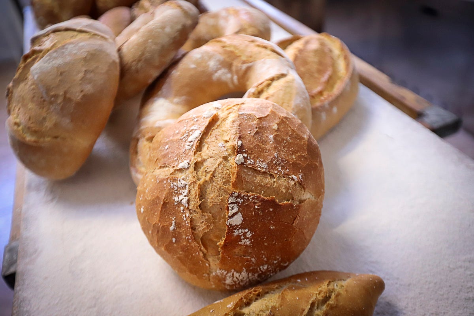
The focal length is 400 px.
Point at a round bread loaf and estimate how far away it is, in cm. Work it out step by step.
Location: (231, 192)
Edges: (177, 272), (288, 113)
Apparent span = √((288 − 177)² + (272 − 113)²) = 194 px
True span ≈ 22.0 cm
Depth = focal length × true span ÷ apparent span = 400 × 22.0 ÷ 194 = 45.4 cm
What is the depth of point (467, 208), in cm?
56.6
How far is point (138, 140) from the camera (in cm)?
61.7
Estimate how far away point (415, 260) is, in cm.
51.6
